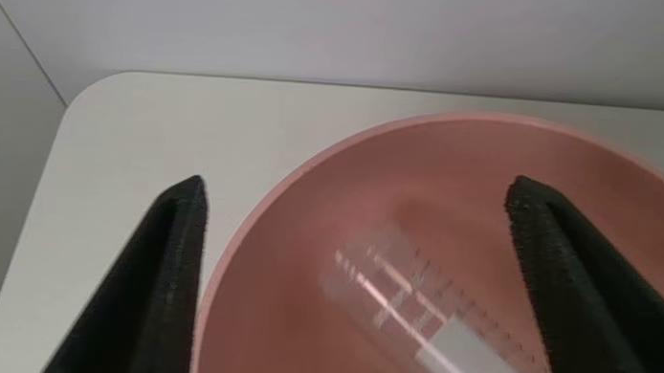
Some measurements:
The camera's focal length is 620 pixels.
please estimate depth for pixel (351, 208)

197 mm

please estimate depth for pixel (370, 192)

196 mm

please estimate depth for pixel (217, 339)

159 mm

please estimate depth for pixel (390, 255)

209 mm

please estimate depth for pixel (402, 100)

276 mm

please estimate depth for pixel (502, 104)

276 mm

